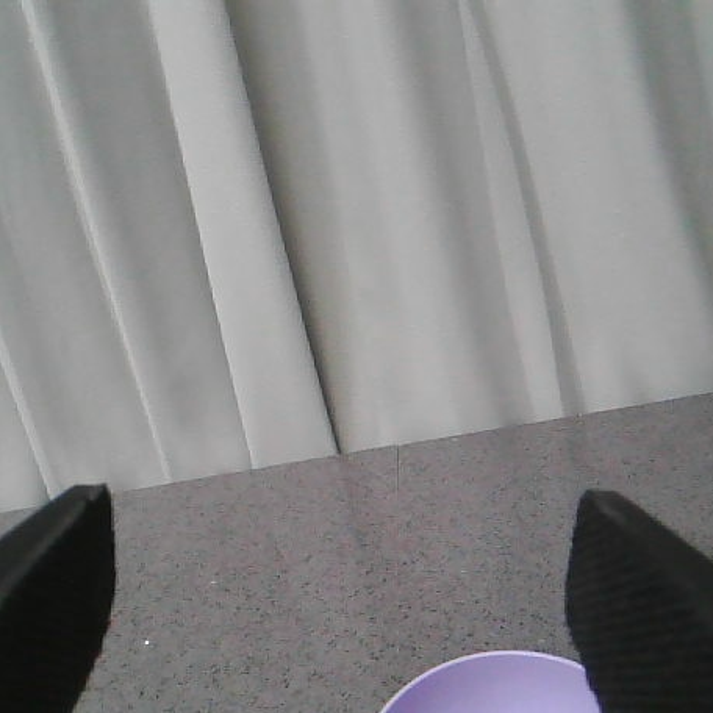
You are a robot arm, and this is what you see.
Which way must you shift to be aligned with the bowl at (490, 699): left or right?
Right
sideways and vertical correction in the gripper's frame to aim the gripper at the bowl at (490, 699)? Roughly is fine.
0.08 m to the right; 0.24 m down
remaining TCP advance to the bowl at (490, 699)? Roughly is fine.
0.21 m
